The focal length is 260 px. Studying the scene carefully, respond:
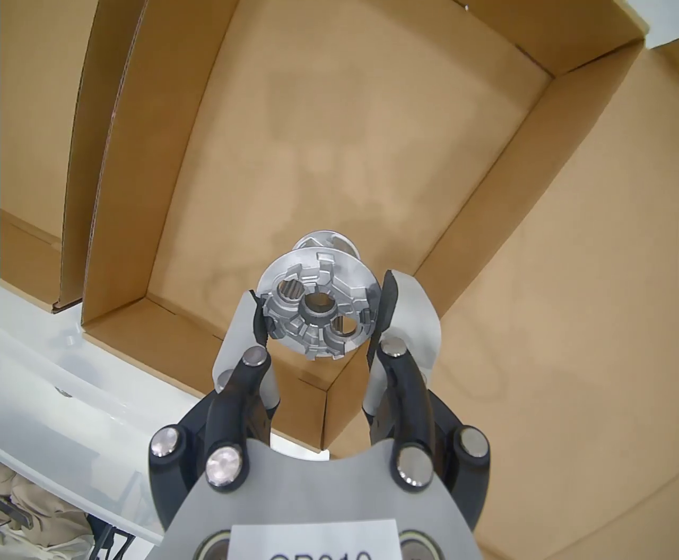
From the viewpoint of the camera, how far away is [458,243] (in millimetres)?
178

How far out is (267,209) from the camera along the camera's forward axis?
0.21 meters

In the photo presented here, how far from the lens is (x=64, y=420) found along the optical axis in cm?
34.1

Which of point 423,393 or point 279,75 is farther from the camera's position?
point 279,75

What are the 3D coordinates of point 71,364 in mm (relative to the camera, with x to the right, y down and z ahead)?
(-307, 102, 292)

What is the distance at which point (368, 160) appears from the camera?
0.19 m

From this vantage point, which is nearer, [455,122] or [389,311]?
[389,311]

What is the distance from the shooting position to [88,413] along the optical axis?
0.33m

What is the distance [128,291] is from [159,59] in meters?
0.17

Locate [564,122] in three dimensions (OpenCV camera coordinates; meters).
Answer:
(0.133, -0.089, 0.131)

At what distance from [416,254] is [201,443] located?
182 millimetres

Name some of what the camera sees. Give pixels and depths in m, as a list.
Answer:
- slotted metal hub (288, 276): 0.112 m

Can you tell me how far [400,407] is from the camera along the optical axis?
0.232 feet

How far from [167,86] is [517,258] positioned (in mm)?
223

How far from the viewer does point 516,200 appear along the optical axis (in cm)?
14.3

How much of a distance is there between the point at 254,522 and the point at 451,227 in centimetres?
20.0

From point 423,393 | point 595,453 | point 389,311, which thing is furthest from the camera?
point 595,453

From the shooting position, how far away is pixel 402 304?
9.9 cm
